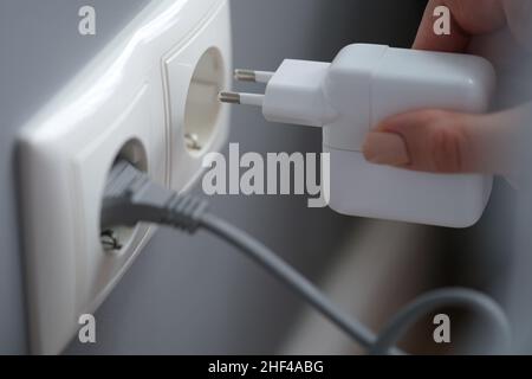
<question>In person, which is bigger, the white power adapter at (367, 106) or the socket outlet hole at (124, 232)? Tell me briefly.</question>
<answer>The white power adapter comes out bigger.</answer>
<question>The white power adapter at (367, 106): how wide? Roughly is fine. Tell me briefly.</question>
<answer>I'd estimate 6 centimetres.</answer>
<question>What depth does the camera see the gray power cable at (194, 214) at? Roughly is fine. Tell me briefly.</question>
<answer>43 centimetres from the camera.</answer>
